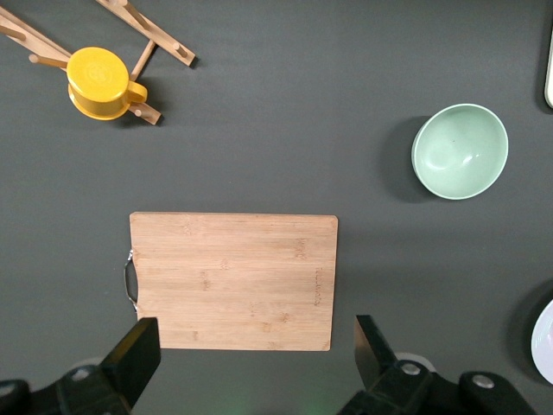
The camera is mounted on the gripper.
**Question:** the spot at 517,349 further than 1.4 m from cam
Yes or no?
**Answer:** No.

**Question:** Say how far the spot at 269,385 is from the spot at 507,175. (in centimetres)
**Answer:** I'd say 53.9 cm.

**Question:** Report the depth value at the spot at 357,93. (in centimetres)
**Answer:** 50.5 cm or so.

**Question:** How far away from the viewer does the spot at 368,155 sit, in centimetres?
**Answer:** Maybe 52.3 cm.

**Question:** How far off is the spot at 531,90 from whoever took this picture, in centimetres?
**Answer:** Somewhere near 50.4 cm.

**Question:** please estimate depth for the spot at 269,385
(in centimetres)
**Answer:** Estimated at 60.4 cm.

